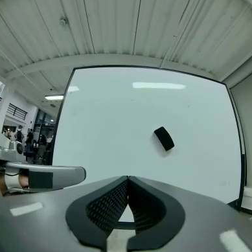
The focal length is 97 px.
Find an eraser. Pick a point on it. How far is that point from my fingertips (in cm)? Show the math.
Where the fingertips would meet: at (125, 178), depth ≈ 10.7 cm
Eraser: at (165, 139), depth ≈ 42.0 cm
Ahead = object depth - fingertip depth = 42.0 - 10.7 = 31.3 cm
Right of the fingertips ≈ 15.6 cm
Down from the fingertips ≈ -2.4 cm
Distance = sqrt(ahead^2 + right^2 + down^2) = sqrt(31.3^2 + 15.6^2 + (-2.4)^2) = 35.1 cm
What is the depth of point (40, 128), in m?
2.76
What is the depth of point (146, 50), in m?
1.32
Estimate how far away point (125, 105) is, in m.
0.46
